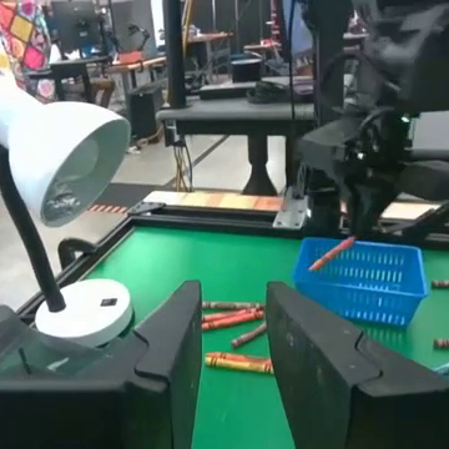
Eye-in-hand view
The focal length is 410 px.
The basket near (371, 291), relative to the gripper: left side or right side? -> Right.
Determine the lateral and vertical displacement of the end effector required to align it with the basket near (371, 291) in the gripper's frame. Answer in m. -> Right 0.189 metres; down 0.173 metres.
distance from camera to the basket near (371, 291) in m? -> 0.467 metres.
